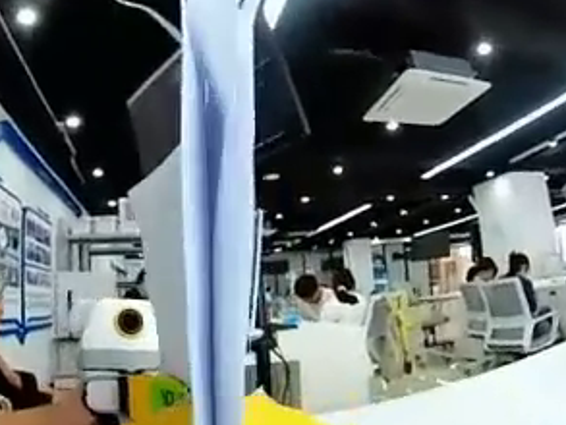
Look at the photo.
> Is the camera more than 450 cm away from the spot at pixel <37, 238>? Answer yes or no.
No.
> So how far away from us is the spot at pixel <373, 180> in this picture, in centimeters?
About 518.4 cm.
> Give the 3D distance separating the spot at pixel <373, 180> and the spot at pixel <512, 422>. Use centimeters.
They're about 486.6 cm apart.
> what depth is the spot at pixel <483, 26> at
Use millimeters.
It's roughly 2771 mm from the lens.
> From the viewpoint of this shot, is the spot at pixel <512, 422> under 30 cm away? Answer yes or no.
No.
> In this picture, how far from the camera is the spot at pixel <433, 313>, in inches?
Looks like 179.3 in.
